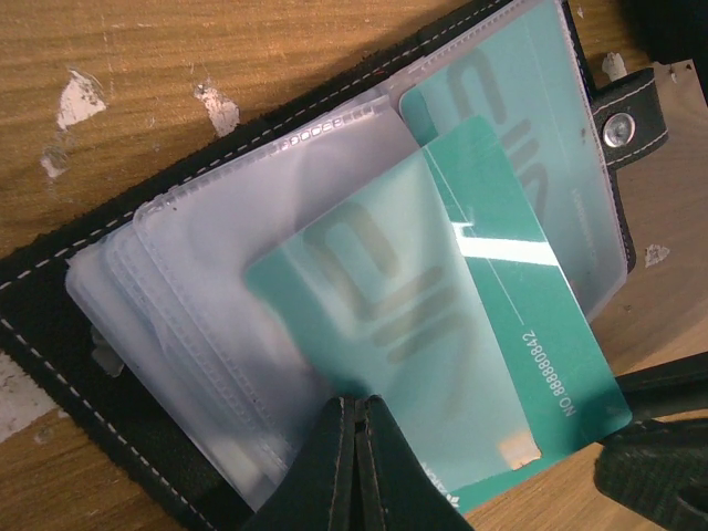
Prompt: If the black wallet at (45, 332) is the target, which direction of camera turn would correct the aim, left or right?
Response: left

Prompt: To approach the teal credit card at (424, 293) from the side facing the black wallet, do I come in from the right or left, in the camera view?
Response: left

